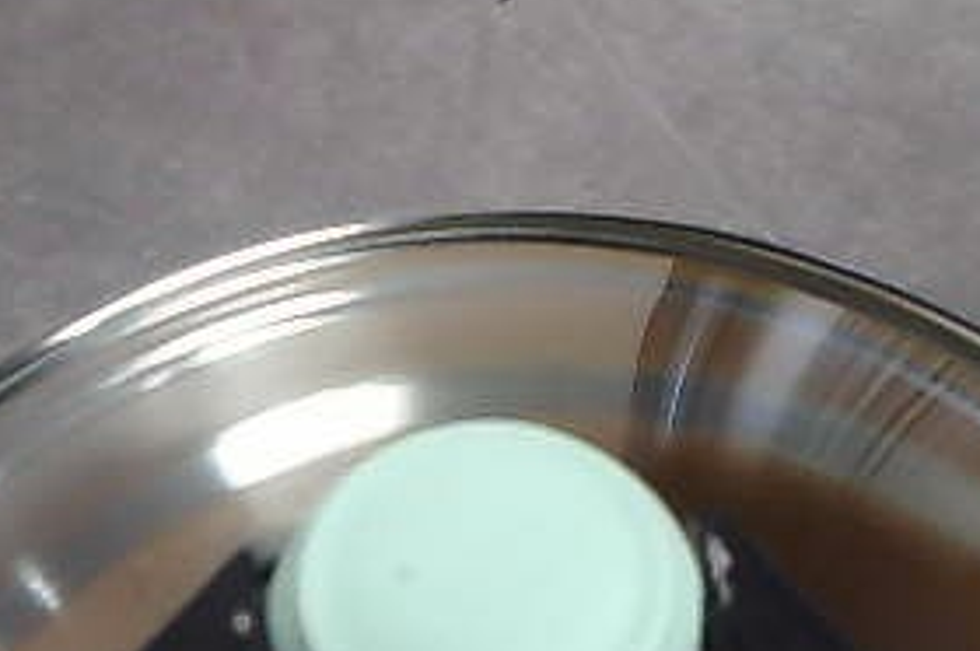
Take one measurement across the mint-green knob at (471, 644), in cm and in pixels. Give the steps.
True size ≈ 2.6 cm
Edges: (274, 644), (698, 644)
Size in pixels = 698 − 274 = 424 px
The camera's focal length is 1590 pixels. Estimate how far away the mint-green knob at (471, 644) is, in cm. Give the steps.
Depth = focal length × true size ÷ size in pixels = 1590 × 2.6 ÷ 424 = 9.8 cm
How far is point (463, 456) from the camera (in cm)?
10.7
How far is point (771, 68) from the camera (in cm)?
45.8
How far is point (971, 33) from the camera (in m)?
0.468
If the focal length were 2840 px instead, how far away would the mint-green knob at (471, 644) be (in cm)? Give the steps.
Depth = focal length × true size ÷ size in pixels = 2840 × 2.6 ÷ 424 = 17.4 cm
